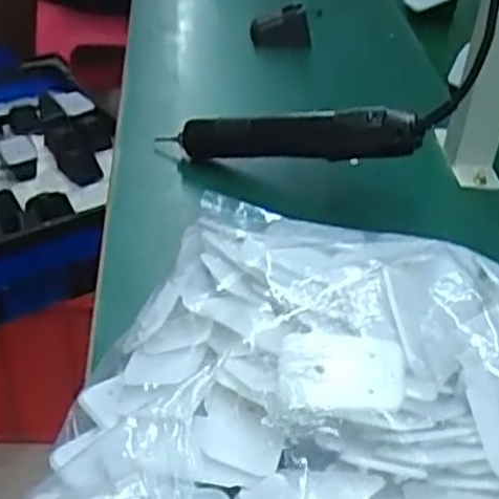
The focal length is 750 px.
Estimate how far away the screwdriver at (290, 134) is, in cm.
62.5
